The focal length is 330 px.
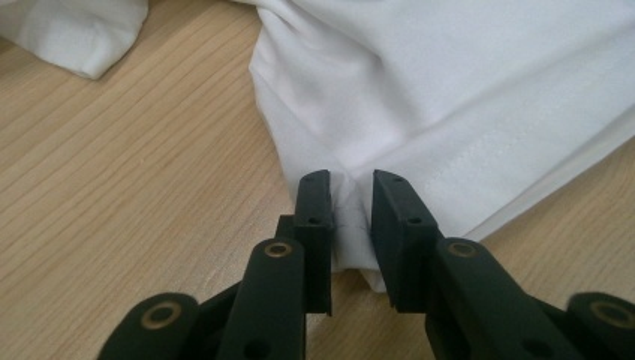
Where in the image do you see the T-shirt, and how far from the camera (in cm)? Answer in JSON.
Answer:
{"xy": [451, 90], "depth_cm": 11.4}

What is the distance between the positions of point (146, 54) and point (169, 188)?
74 mm

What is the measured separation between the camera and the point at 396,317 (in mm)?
103

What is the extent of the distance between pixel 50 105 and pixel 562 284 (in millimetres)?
218

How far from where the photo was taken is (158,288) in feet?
0.37

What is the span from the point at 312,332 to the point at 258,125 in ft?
0.26

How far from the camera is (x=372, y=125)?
0.372 feet

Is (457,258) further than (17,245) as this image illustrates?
No

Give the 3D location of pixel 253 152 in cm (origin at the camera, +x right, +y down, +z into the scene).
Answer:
(-2.6, -1.1, 13.0)

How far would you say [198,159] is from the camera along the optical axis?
0.431 feet

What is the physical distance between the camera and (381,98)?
0.12 metres

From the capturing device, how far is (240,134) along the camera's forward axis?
134 millimetres

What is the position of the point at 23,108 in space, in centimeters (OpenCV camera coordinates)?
(-13.7, -3.3, 15.0)

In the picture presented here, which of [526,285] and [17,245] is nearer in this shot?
[526,285]

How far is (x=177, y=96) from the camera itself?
14.5cm

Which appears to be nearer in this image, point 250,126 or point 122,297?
point 122,297

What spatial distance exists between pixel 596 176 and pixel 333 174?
8.4cm

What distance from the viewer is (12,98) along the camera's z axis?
15.3 cm
